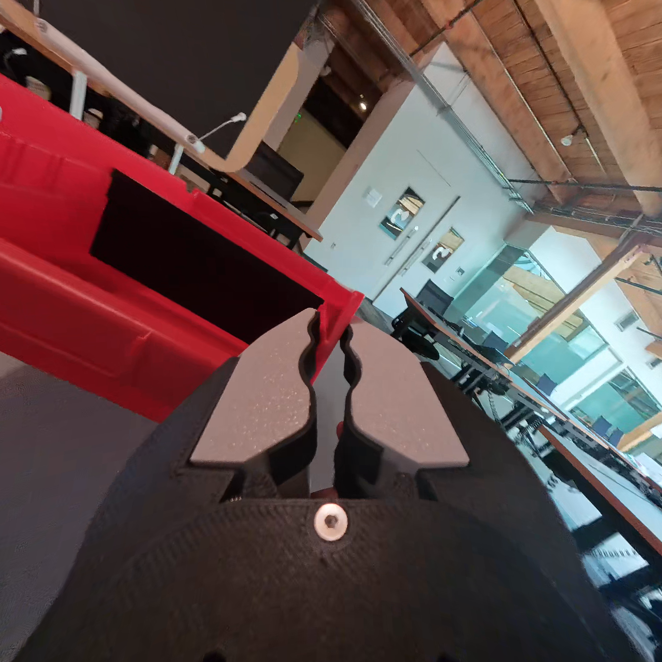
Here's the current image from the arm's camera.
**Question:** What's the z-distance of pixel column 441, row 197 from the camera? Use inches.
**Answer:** Pixel column 441, row 197 sits about 185.7 inches away.

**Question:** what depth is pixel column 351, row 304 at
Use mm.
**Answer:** Maybe 120 millimetres.

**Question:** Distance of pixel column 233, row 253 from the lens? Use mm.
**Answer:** The camera is 233 millimetres from pixel column 233, row 253.

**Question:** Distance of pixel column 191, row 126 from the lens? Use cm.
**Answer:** About 42.7 centimetres from the camera.

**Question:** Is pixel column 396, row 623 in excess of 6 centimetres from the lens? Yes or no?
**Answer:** no

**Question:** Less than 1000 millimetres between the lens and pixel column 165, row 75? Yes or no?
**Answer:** yes

